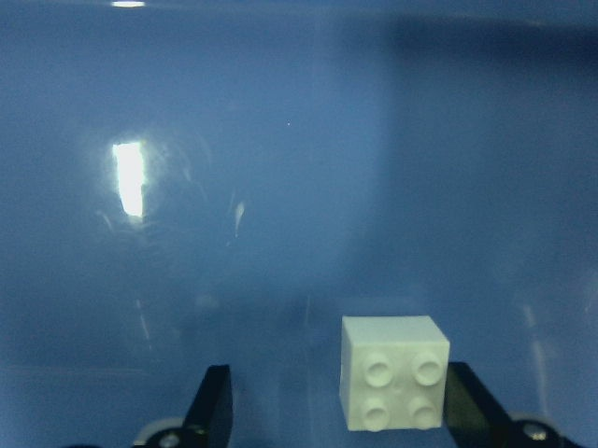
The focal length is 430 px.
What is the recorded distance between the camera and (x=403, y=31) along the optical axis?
136 mm

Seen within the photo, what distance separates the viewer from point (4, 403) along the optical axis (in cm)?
15.3

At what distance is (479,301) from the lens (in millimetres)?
158

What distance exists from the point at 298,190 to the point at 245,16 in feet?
0.183

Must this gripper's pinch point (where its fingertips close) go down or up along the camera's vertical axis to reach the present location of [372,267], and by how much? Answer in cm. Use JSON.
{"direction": "up", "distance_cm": 4.3}

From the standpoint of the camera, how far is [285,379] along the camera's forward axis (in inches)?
6.29

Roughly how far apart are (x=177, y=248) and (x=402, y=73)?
93 millimetres

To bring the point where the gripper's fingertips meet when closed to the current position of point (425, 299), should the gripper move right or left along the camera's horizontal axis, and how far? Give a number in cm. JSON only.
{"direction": "right", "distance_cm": 3.2}

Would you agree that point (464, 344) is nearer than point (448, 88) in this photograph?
No

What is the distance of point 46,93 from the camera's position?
5.19 inches

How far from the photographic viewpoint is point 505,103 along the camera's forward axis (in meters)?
0.143

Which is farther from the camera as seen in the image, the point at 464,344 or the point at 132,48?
the point at 464,344

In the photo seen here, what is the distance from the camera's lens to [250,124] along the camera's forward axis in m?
0.139

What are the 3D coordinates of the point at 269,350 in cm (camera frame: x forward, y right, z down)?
(15.7, -1.2, 4.5)

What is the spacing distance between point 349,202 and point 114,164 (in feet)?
0.253

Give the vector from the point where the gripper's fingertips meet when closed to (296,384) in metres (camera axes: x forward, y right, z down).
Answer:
(0.000, -0.014, 0.001)

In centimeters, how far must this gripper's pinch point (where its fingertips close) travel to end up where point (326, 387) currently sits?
0.5

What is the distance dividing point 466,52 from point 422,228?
0.192 feet

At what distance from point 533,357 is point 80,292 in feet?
0.548

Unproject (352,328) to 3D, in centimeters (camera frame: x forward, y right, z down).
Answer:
(14.7, 1.7, 3.5)

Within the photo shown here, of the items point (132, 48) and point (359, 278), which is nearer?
point (132, 48)

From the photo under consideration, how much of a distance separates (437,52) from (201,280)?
10.8cm

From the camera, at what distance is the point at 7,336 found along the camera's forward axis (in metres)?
0.148

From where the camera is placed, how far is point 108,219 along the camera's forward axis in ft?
0.465

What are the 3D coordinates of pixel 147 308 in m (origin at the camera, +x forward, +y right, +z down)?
(0.149, -0.053, 0.029)
